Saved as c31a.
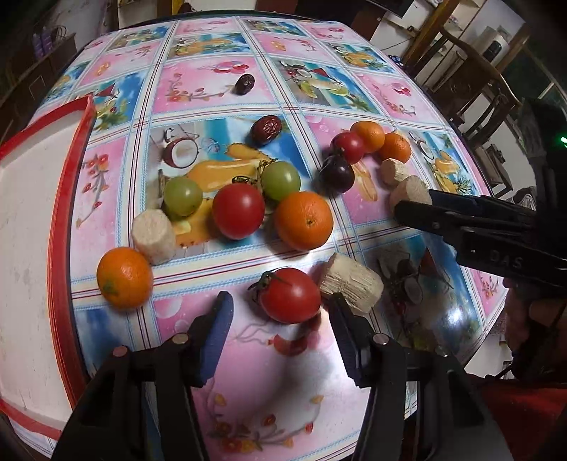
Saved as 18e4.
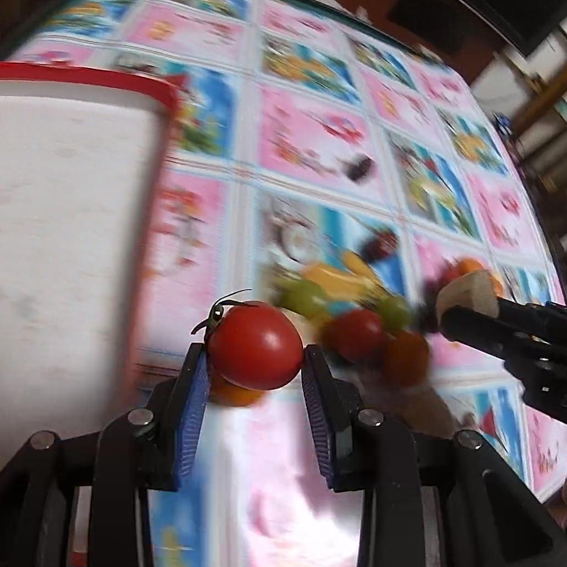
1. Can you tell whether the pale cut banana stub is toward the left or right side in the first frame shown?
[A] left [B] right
[A]
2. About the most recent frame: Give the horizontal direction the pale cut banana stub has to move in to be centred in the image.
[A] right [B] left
[B]
